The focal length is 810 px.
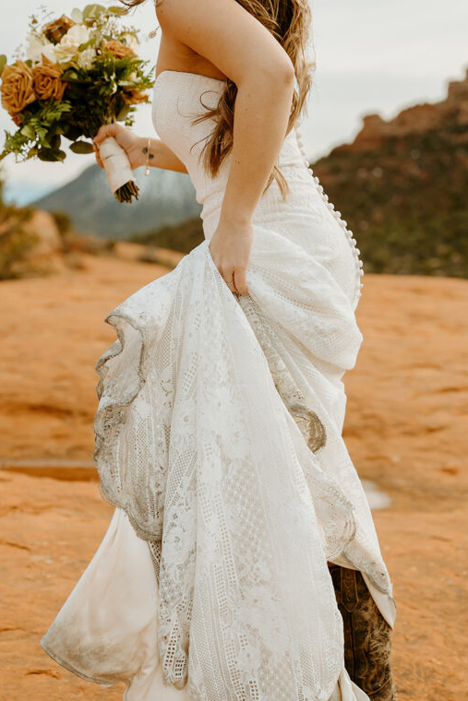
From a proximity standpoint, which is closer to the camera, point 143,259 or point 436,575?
point 436,575

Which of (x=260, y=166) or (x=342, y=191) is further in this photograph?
(x=342, y=191)

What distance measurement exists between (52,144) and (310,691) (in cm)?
161

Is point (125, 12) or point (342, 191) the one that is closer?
point (125, 12)

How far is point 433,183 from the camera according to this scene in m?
38.1

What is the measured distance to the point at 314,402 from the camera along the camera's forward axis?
1843 mm

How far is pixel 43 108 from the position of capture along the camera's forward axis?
224 cm

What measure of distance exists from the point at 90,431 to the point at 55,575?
272cm

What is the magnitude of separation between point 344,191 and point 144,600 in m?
40.9

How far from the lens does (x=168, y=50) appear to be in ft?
6.09

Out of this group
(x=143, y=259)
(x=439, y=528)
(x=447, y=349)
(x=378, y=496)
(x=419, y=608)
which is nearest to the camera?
(x=419, y=608)

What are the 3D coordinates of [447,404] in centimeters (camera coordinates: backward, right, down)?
(-631, 165, 42)

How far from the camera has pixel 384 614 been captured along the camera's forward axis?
200cm

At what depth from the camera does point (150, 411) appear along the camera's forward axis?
177 cm

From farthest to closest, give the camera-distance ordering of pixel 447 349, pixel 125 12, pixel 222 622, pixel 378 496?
1. pixel 447 349
2. pixel 378 496
3. pixel 125 12
4. pixel 222 622

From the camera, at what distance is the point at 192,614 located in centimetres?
169

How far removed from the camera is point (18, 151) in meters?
2.27

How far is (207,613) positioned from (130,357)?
22.4 inches

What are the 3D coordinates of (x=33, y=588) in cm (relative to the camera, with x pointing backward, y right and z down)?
(-303, -76, 90)

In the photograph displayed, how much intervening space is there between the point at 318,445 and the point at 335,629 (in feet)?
1.30

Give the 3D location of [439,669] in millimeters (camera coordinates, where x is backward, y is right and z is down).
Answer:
(-2616, 670, 1038)

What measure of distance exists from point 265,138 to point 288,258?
11.6 inches

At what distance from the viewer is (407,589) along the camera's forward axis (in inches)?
127
